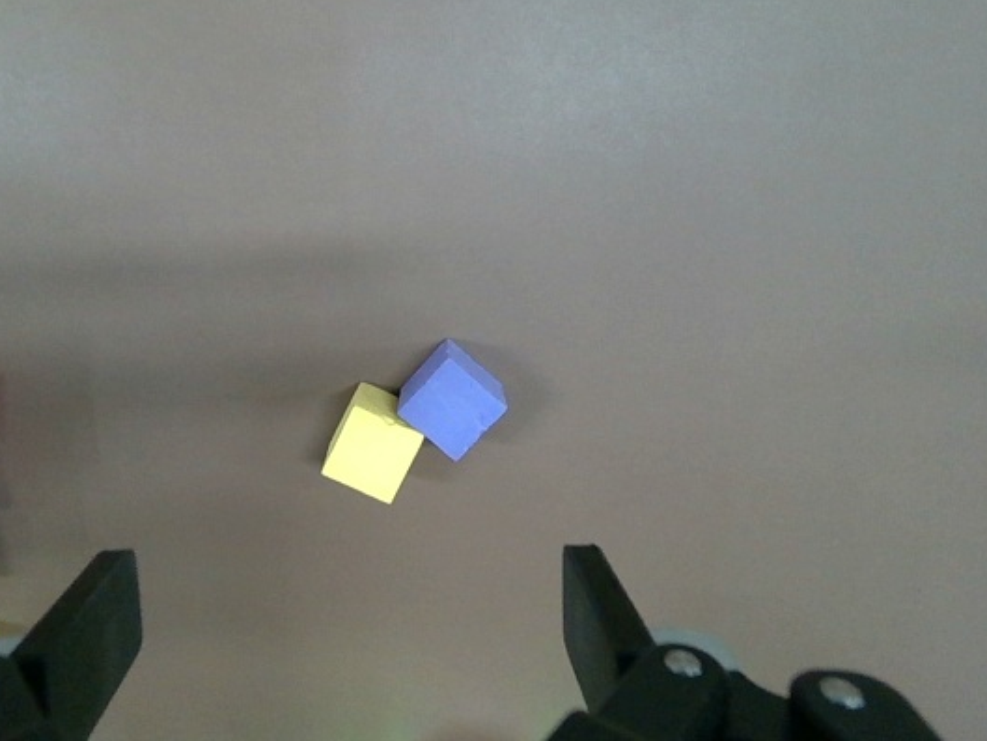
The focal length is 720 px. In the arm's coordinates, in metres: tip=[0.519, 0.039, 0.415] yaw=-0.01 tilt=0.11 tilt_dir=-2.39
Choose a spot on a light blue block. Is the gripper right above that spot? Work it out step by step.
Light blue block: at (452, 400)
Going straight down, the gripper lands at: (422, 270)
Gap right in the picture ≈ 0.023 m
Gap up in the picture ≈ -0.088 m
Picture right, in the arm's axes = (cos(yaw), sin(yaw)) = (cos(-0.01), sin(-0.01)) = (1.000, -0.010)
Picture up, in the arm's axes = (-sin(yaw), cos(yaw)) = (0.010, 1.000)
Move = gap right × picture right + gap up × picture up = 0.023 × (1.000, -0.010) + (-0.088) × (0.010, 1.000) = (0.022, -0.088) m
Goal = tip + move = (0.519, 0.039) + (0.022, -0.088) = (0.541, -0.049) m
Length of the move = √(0.022² + (-0.088)²) = 0.091 m
Lined up (within 0.02 m)? 0.091 ≥ 0.02, so no
